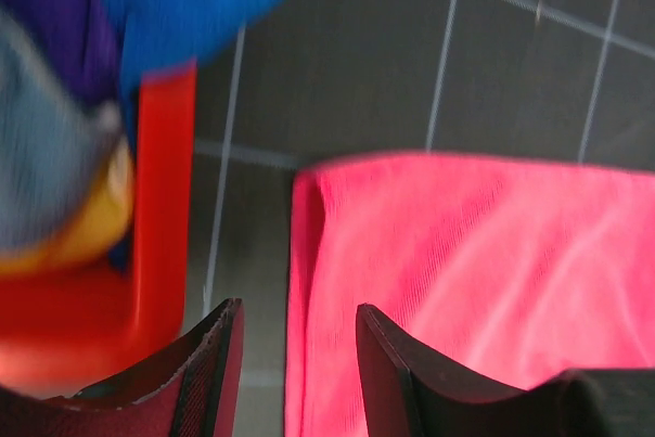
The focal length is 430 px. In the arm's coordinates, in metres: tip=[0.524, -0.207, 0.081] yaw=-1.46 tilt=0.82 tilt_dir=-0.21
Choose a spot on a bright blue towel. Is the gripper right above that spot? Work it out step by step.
Bright blue towel: at (164, 33)
Spot straight below the gripper: (259, 284)
Error right in the image ≈ -0.043 m
Error up in the image ≈ 0.078 m
Image right, in the arm's axes = (cos(yaw), sin(yaw)) = (cos(-1.46), sin(-1.46)) = (0.111, -0.994)
Image up, in the arm's axes = (-sin(yaw), cos(yaw)) = (0.994, 0.111)
Move = error right · image right + error up · image up = -0.043 · (0.111, -0.994) + 0.078 · (0.994, 0.111) = (0.073, 0.051) m
Goal = tip + move = (0.524, -0.207) + (0.073, 0.051) = (0.597, -0.156) m
Length of the move = √(0.073² + 0.051²) = 0.089 m
Lined up (within 0.02 m)? 0.089 ≥ 0.02, so no
